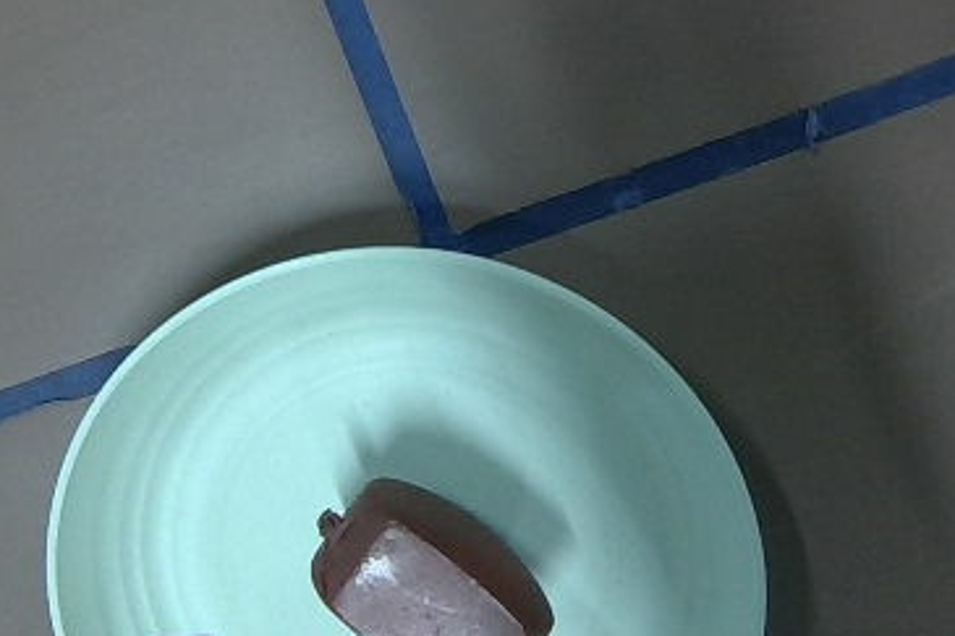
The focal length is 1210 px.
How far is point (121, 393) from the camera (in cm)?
32.9
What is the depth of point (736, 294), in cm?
33.7
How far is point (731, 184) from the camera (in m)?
0.332
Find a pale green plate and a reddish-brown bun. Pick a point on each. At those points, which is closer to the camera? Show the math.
Pale green plate: at (208, 490), depth ≈ 35.3 cm
Reddish-brown bun: at (430, 595), depth ≈ 31.0 cm
Depths: 31.0 < 35.3
Answer: reddish-brown bun
